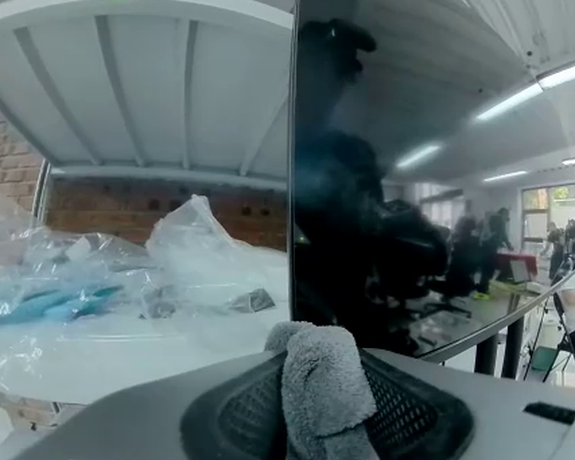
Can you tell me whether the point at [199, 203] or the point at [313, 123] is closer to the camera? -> The point at [313, 123].
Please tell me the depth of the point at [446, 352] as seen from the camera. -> 0.121 meters.
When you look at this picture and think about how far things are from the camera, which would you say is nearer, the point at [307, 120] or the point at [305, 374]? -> The point at [305, 374].
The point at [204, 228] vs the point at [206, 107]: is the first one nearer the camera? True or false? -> True.
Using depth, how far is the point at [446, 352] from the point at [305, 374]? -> 0.133 meters.
